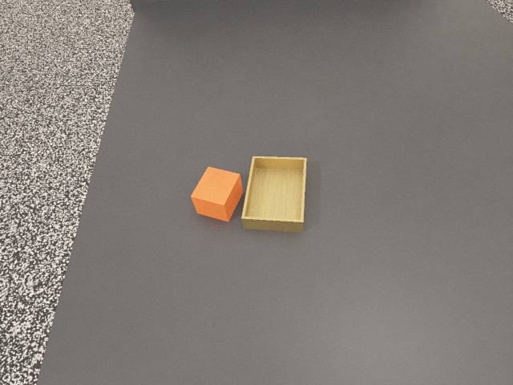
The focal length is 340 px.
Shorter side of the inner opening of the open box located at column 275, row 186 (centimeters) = 6 centimeters
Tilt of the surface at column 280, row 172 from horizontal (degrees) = 2°
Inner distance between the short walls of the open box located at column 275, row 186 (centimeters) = 8 centimeters
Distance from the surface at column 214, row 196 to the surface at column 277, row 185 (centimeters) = 8 centimeters
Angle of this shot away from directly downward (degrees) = 38°
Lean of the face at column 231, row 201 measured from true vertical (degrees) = 1°
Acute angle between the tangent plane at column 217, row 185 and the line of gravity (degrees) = 90°
